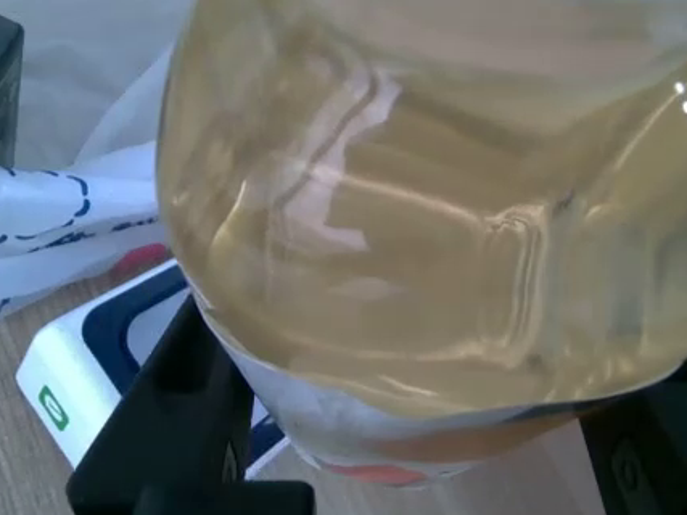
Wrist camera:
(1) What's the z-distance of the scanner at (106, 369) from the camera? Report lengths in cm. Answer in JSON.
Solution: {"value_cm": 18.0}
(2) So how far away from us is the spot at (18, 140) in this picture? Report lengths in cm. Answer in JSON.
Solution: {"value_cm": 25.5}
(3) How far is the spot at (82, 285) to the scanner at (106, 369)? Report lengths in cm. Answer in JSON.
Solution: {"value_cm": 7.2}
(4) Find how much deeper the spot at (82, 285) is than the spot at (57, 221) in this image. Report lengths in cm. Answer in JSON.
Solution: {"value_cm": 4.8}
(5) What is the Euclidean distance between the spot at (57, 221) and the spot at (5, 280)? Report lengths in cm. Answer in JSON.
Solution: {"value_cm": 3.7}
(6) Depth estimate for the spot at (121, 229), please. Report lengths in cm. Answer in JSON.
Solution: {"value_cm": 21.6}
